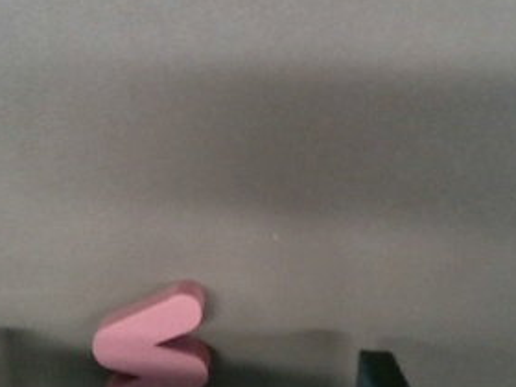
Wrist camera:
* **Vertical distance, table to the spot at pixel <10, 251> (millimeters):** 0
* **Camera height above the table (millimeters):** 148
